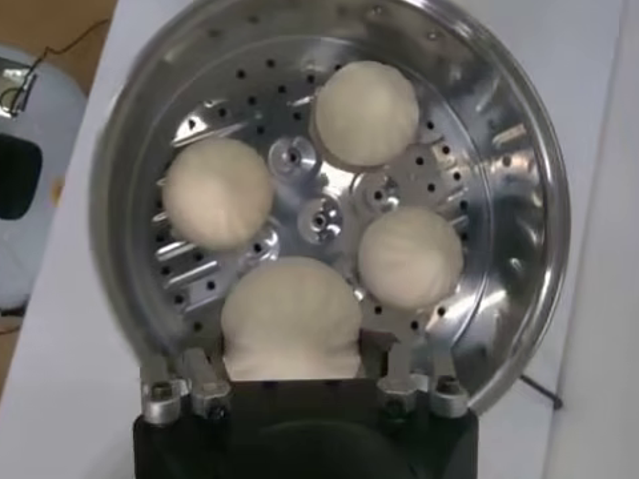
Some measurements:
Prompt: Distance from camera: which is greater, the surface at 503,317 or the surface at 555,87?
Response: The surface at 555,87

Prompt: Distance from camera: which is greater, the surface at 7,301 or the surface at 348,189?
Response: The surface at 7,301

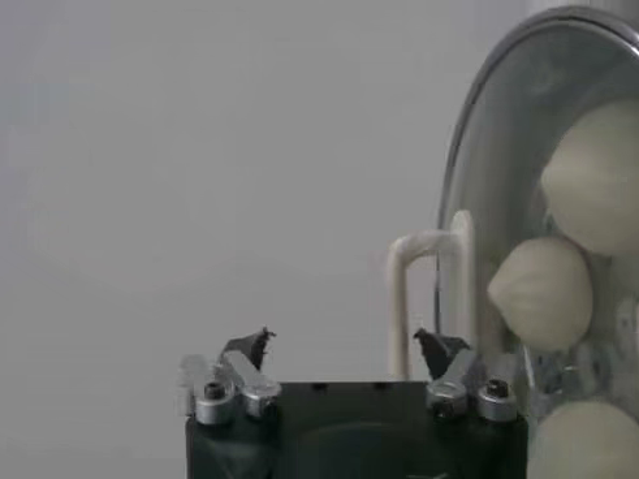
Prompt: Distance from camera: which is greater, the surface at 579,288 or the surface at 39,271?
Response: The surface at 39,271

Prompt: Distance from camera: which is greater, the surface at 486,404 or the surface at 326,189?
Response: The surface at 326,189

